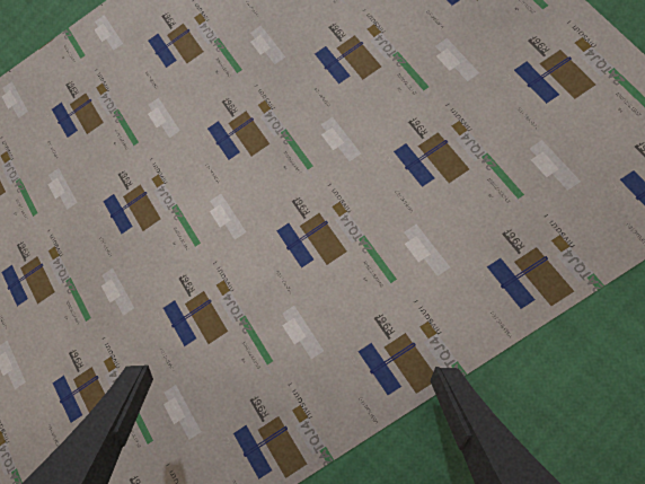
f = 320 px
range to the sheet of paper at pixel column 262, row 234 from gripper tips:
50 millimeters.
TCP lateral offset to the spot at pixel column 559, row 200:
Right 90 millimeters.
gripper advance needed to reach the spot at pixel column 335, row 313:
19 millimeters.
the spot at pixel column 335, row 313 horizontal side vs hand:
Right.
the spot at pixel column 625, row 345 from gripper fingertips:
104 millimeters.
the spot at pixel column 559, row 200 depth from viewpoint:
107 millimeters.
